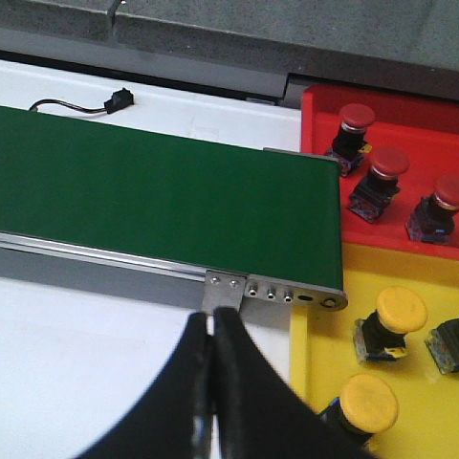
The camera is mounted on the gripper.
Would the hand remain short of the red button at pixel <357, 115> following a 24 in forward move along its axis?
A. No
B. Yes
A
how far ahead along the gripper direction is the yellow tray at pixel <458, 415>
A. 8.2 in
B. 4.9 in
C. 1.7 in
D. 2.9 in
A
What's the along-axis gap between the gripper tips and the yellow button at pixel <369, 404>?
A. 3.5 in
B. 5.9 in
B
How do I reposition the tool tip sideways and up or down so it's aimed at the yellow tray?
A. right: 7.8 in; down: 8.4 in
B. left: 7.8 in; down: 8.4 in
C. right: 7.8 in; up: 8.4 in
D. left: 7.8 in; up: 8.4 in
A
Which way, up or down in its own camera frame, should the end effector shift to point directly at the yellow button at pixel <369, 404>?
A. down
B. up
A
Would you say the red button at pixel <357, 115> is left or right of the gripper?
A. right
B. left
A
Give the lateral move that would center the gripper on the yellow button at pixel <369, 404>.
A. left: 4.0 in
B. right: 4.0 in
B
